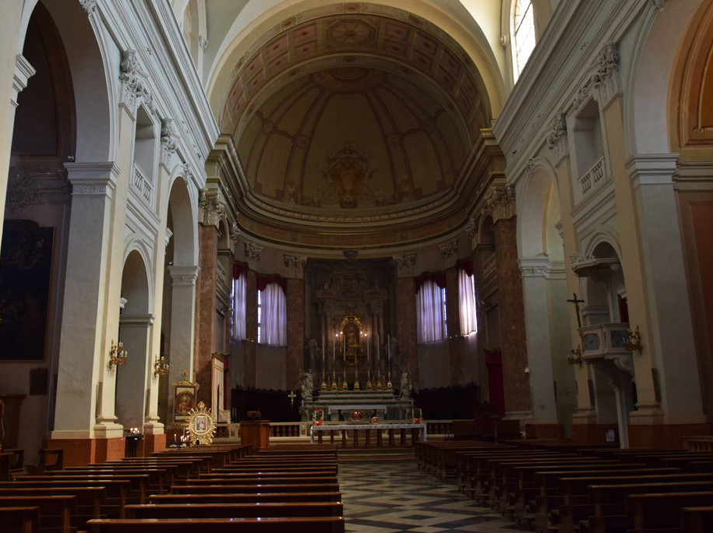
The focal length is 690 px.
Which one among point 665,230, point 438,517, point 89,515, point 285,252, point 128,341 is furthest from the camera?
point 285,252

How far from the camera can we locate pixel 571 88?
13.7 meters

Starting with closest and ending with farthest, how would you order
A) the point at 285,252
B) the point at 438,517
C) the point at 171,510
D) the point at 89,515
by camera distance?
the point at 171,510
the point at 89,515
the point at 438,517
the point at 285,252

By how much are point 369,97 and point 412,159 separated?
115 inches

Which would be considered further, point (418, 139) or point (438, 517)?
point (418, 139)

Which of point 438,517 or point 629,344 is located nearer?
point 438,517

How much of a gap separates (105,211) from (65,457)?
358 centimetres

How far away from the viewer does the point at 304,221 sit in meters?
26.8

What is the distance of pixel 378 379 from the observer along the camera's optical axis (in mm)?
26062

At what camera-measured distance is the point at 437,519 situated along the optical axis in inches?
256

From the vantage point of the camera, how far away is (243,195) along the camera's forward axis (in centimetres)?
2321

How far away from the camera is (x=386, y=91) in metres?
25.9

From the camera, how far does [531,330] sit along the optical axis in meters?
17.3

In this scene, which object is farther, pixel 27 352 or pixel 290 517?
pixel 27 352

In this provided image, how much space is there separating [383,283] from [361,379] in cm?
404

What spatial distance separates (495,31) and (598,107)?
21.3 ft

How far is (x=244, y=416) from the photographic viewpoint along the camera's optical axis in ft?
76.6

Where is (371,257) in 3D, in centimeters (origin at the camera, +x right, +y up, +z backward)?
(59, 36, -2746)

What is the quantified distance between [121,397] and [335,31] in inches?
554

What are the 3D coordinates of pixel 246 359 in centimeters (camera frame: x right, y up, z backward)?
(-384, -325, -2414)

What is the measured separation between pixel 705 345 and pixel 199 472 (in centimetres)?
762

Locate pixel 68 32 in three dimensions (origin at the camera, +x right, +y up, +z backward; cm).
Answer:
(-424, 345, -1004)

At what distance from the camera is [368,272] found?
2812 cm
